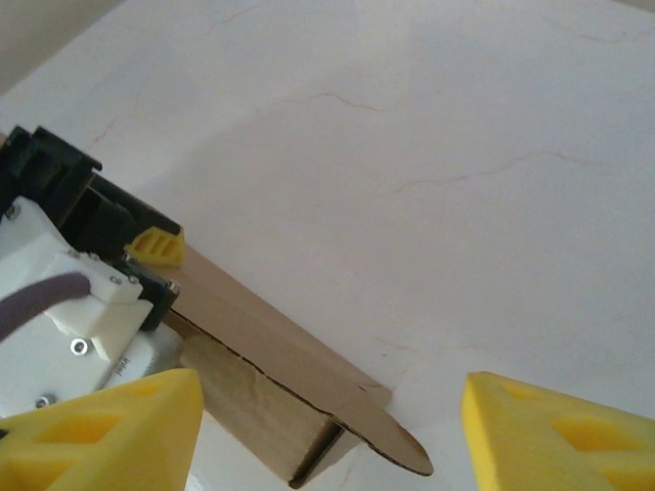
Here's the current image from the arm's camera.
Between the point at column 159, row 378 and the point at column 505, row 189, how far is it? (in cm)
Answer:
approx 37.9 centimetres
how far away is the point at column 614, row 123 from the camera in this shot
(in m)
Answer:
Somewhere near 0.400 metres.
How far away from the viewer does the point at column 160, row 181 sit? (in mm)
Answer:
I'd estimate 458 millimetres.
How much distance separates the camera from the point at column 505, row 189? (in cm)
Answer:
Maybe 38.8 centimetres.
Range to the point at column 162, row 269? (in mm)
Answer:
I'd say 215 millimetres.
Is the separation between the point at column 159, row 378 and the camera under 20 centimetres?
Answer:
Yes.
